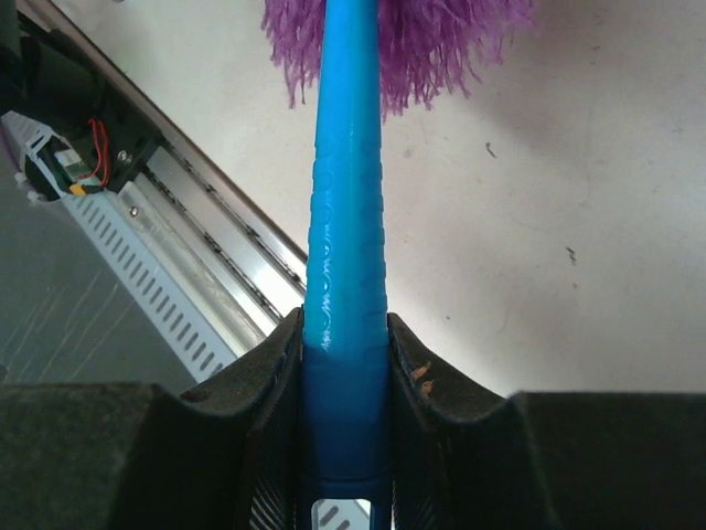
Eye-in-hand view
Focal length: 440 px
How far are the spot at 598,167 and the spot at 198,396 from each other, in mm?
265 mm
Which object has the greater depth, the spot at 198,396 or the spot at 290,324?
the spot at 290,324
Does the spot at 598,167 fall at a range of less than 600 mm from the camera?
yep
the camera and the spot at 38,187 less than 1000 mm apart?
yep
